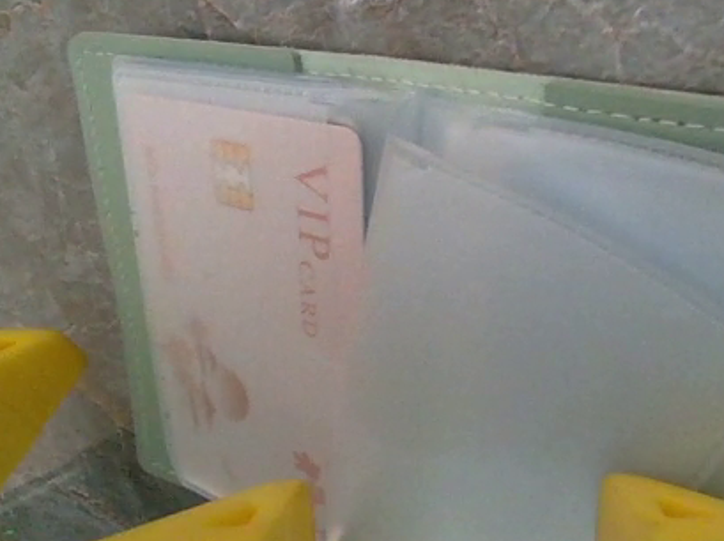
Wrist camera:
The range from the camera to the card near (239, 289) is 13 centimeters.
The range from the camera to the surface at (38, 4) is 17 centimeters.
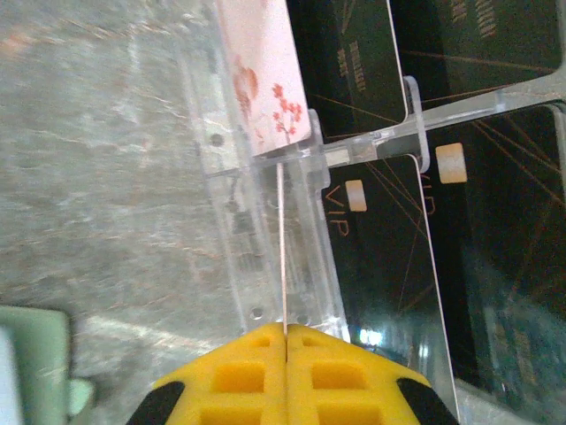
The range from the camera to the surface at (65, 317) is 20 centimeters.
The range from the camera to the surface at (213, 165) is 19 centimeters.
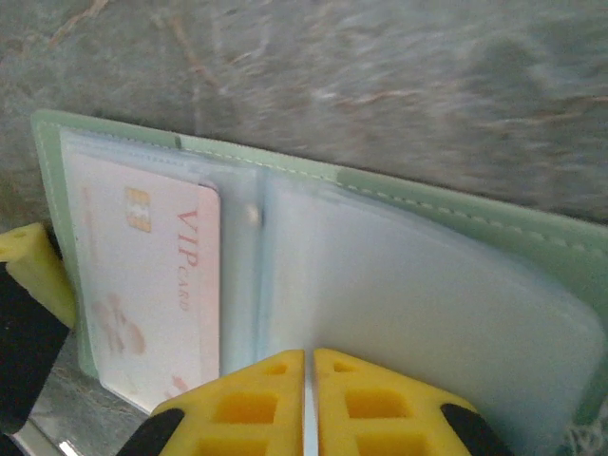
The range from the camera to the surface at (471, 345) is 7 centimeters.
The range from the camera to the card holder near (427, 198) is 7 centimeters.
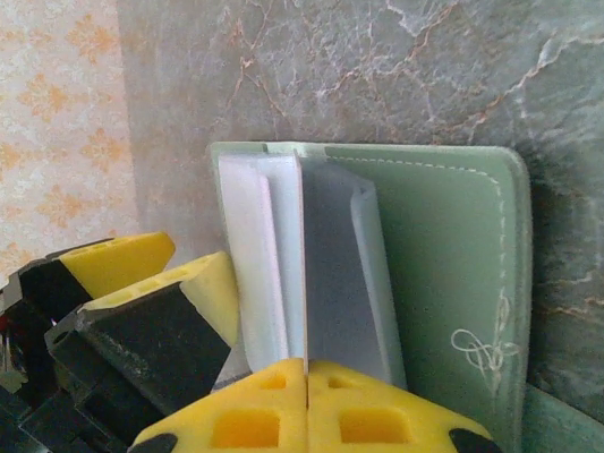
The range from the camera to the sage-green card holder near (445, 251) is 8 centimeters.
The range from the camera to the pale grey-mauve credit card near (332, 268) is 11 centimeters.
